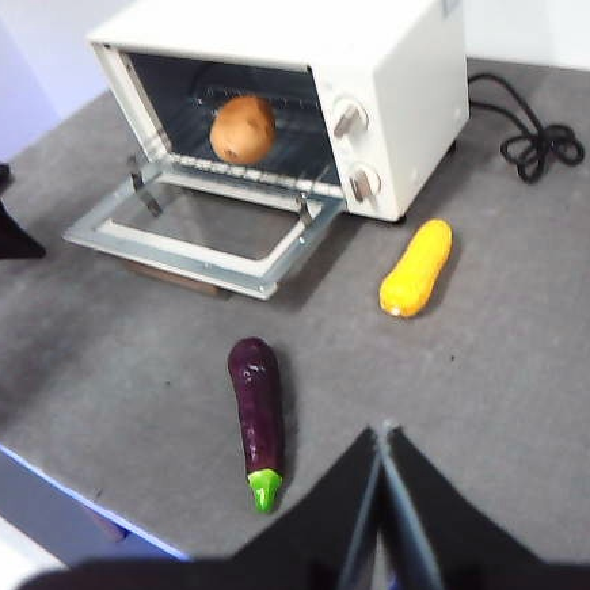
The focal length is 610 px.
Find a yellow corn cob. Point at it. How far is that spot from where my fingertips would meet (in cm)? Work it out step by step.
Where the fingertips would meet: at (385, 441), depth ≈ 13.4 cm
Yellow corn cob: at (404, 292), depth ≈ 58.5 cm
Forward = object depth - fingertip depth = 58.5 - 13.4 = 45.1 cm
Right of the fingertips ≈ 1.8 cm
Down from the fingertips ≈ -5.6 cm
Straight-line distance = sqrt(forward^2 + right^2 + down^2) = sqrt(45.1^2 + 1.8^2 + (-5.6)^2) = 45.5 cm
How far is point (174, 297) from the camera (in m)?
0.679
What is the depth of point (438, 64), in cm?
64.7
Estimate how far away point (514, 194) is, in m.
0.708
